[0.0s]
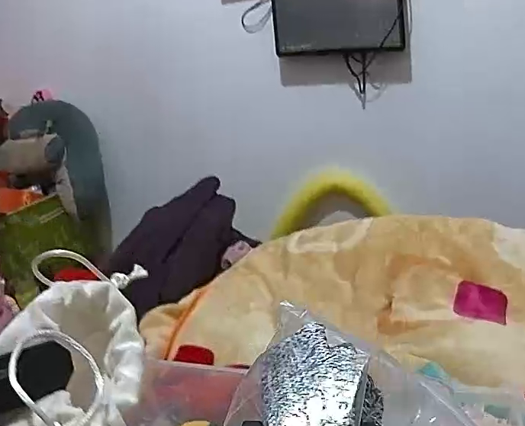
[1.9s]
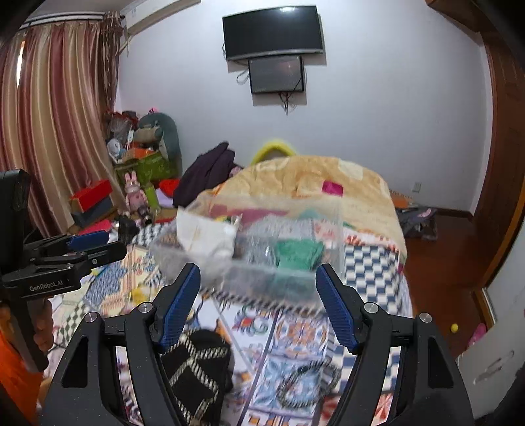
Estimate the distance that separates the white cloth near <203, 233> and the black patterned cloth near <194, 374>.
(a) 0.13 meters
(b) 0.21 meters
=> b
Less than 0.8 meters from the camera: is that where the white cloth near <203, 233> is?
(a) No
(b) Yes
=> b
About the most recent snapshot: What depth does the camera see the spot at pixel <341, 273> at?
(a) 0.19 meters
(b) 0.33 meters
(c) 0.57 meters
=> a
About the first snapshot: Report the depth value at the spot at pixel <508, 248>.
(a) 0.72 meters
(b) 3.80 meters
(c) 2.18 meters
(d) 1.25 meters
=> a
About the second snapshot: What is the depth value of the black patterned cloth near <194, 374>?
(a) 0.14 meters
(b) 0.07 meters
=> a
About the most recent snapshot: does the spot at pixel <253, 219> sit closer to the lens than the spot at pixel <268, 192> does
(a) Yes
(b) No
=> a
